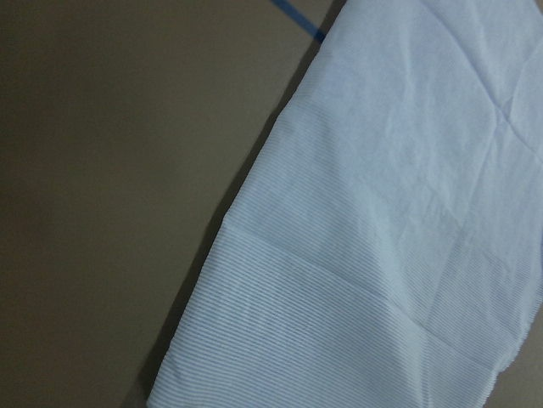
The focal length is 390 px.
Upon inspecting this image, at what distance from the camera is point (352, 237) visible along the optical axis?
1.076 ft

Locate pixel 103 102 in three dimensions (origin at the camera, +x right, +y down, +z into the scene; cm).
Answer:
(-10.4, -6.4, 24.4)

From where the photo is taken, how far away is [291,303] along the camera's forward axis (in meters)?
0.300

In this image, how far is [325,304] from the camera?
0.315 meters

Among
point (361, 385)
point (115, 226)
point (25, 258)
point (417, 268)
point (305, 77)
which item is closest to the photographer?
point (25, 258)

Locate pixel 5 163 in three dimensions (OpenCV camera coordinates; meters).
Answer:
(-0.149, -0.024, 0.219)

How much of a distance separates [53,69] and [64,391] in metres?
0.189

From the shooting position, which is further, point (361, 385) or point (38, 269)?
point (361, 385)

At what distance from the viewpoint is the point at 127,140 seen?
250 millimetres

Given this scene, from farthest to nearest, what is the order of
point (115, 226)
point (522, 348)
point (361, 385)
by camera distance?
point (522, 348) → point (361, 385) → point (115, 226)

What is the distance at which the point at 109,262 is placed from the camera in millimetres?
244

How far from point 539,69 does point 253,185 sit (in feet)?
1.331

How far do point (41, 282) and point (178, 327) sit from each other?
87mm

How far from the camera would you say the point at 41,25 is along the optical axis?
0.229 m

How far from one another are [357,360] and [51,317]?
0.769 feet

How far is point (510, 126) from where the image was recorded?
43.6 centimetres

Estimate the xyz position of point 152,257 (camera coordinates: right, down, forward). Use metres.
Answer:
(-0.078, 0.033, 0.256)

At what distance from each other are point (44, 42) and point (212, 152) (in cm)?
11.8

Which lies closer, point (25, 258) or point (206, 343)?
point (25, 258)

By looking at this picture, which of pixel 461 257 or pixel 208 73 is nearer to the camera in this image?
pixel 208 73

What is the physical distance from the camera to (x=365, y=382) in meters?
0.336

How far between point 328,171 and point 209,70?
12.0cm

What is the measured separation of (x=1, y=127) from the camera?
0.716ft
